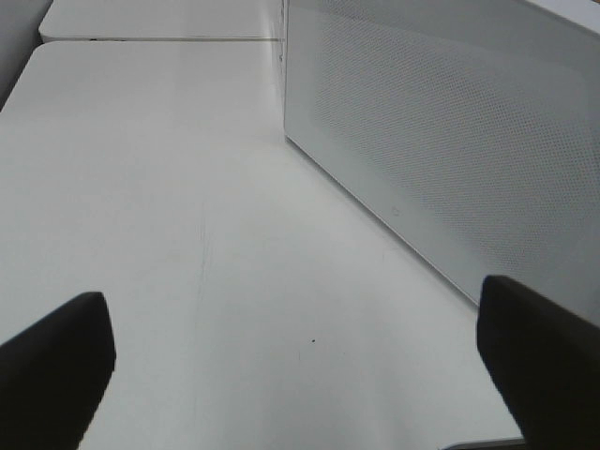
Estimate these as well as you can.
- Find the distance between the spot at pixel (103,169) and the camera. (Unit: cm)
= 49.9
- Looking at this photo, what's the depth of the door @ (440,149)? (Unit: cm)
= 34.7
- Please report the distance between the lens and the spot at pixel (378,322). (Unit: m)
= 0.391
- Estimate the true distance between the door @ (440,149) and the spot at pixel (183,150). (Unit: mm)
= 295
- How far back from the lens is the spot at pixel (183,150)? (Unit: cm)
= 52.3
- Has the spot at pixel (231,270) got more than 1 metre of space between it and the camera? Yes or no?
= No.
